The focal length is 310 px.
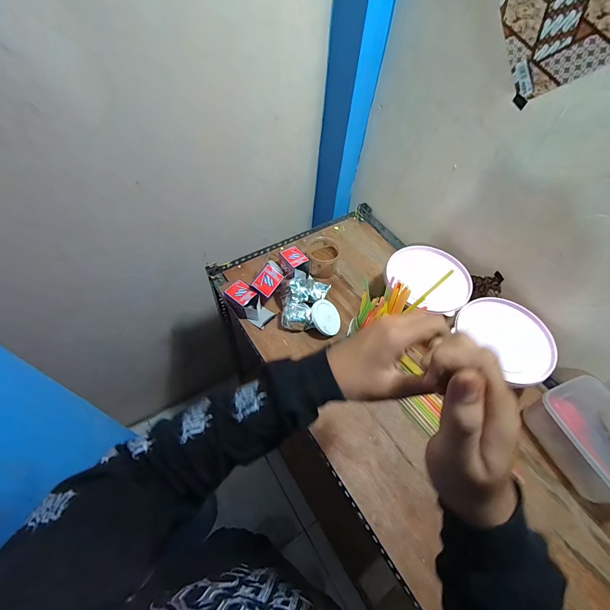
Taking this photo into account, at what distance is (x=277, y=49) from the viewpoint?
2.280 ft

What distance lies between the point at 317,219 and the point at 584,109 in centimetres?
73.4

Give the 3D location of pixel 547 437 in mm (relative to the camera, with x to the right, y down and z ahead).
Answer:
(479, 262, 621)

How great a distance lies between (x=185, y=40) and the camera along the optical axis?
61.8 cm

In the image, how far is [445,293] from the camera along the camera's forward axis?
687 mm

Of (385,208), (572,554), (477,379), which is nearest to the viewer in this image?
(477,379)

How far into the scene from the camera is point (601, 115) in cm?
46.1

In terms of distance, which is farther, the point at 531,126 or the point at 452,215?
the point at 452,215

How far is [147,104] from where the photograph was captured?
0.661 metres

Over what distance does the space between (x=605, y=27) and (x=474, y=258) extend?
40.6cm

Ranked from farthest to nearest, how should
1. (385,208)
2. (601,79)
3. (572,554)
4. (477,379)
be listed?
(385,208) > (572,554) > (601,79) > (477,379)

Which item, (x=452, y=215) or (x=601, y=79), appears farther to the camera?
(x=452, y=215)

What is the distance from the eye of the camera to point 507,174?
0.597 m

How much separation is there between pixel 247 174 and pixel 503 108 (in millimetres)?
593

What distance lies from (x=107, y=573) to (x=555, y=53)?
2.697 ft

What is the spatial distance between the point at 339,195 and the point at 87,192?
657 millimetres

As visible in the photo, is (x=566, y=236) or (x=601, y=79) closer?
(x=601, y=79)

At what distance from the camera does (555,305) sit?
2.095ft

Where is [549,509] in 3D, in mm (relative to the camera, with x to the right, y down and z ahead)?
(427, 357, 549)

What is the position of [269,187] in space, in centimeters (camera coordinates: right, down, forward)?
(-10.3, -34.1, 91.3)

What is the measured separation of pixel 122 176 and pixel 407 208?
706 mm

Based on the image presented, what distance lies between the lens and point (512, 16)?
0.490 m

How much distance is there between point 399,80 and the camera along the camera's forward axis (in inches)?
28.05
